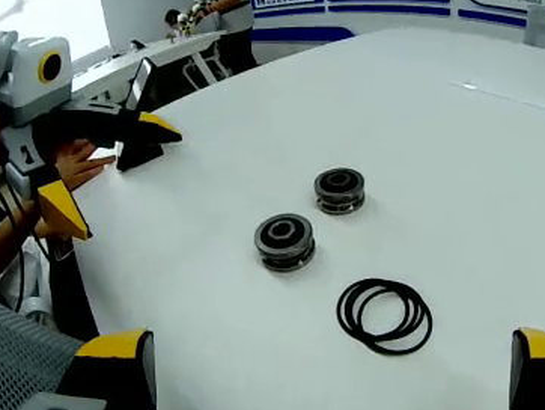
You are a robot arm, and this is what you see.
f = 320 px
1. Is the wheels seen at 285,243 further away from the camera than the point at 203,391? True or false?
true
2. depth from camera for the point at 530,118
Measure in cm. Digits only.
31.2
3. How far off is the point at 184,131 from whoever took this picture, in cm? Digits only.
47.6
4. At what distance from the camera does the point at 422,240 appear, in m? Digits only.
0.210
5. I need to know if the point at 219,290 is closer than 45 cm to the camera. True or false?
true
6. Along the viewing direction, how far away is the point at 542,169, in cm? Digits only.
23.1
